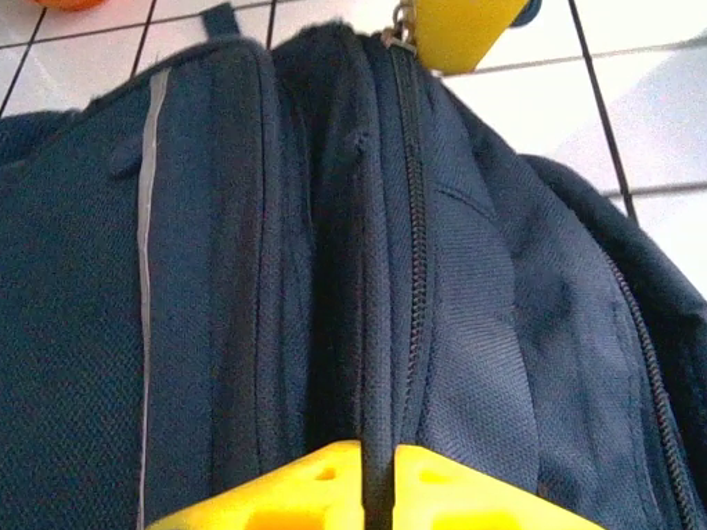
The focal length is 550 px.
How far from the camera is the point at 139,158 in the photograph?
0.19 meters

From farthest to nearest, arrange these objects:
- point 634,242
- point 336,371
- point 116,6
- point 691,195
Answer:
1. point 116,6
2. point 691,195
3. point 634,242
4. point 336,371

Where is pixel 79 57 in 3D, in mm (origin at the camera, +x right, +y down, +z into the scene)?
(-205, -155, 415)

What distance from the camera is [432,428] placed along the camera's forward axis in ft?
0.33

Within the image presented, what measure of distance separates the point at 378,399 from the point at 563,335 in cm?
5.8

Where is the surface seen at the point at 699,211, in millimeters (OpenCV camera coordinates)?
(167, -26, 259)

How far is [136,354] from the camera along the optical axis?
158 millimetres

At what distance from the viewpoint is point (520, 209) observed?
0.482 feet

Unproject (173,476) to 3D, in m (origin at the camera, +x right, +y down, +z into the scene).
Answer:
(-0.043, 0.051, 0.131)

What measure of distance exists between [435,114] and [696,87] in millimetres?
234

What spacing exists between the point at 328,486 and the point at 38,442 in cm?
11.9

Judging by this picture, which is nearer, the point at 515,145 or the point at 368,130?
the point at 368,130

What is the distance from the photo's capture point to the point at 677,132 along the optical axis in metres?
0.28

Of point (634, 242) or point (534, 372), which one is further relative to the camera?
point (634, 242)

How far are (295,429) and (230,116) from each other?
9.9 centimetres

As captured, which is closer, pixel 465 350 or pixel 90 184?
pixel 465 350

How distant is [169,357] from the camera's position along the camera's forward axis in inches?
5.80

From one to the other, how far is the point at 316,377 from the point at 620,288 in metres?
0.08

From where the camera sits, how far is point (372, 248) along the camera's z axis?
0.353ft

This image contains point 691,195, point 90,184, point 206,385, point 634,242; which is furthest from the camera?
point 691,195

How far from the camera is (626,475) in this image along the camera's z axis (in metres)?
0.12

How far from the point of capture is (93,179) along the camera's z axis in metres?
0.20

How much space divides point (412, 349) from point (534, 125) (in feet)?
0.78
